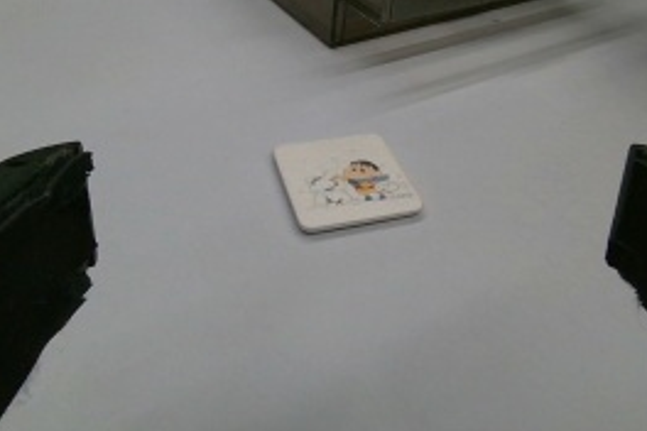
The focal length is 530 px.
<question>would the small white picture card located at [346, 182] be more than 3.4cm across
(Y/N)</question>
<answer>Y.</answer>
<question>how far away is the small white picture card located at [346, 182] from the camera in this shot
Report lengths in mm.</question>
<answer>247</answer>
